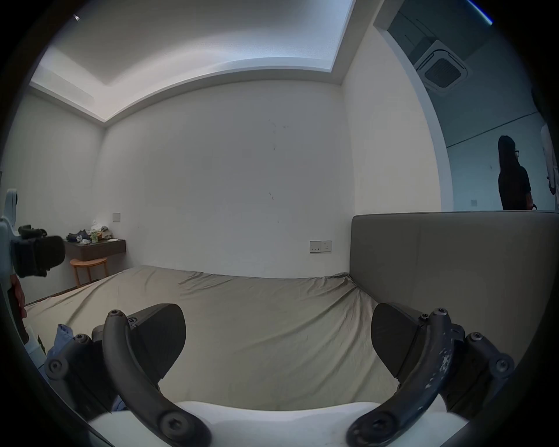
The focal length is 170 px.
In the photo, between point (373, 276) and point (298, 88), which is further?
point (298, 88)

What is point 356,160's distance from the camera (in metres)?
1.20

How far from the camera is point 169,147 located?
4.158 feet

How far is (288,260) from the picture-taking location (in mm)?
1287

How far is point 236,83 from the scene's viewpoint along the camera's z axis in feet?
4.10

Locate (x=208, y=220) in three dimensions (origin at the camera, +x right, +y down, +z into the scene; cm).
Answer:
(-58.7, -2.7, 128.4)

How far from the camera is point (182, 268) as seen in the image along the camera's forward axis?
4.251ft

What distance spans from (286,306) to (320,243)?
1.985 feet

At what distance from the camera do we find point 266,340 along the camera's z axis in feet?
1.81

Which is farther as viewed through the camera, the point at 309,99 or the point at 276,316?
the point at 309,99

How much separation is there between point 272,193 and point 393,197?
33.91 inches

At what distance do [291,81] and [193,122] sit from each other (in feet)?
3.46

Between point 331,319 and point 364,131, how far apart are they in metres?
1.24

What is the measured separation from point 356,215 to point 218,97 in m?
1.69

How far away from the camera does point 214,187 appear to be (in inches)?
50.27

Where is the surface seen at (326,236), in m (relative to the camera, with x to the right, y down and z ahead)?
(0.372, 0.097, 1.278)

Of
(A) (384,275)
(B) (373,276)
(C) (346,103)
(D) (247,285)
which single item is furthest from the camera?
(C) (346,103)

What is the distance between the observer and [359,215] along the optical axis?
45.51 inches

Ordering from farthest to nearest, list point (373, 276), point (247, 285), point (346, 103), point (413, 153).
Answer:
point (346, 103) → point (247, 285) → point (373, 276) → point (413, 153)

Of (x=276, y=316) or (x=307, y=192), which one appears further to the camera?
(x=307, y=192)

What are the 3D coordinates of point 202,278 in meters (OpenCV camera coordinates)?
(-0.606, 0.431, 1.167)

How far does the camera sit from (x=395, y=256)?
64.6cm

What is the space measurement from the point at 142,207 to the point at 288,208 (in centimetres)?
145.8
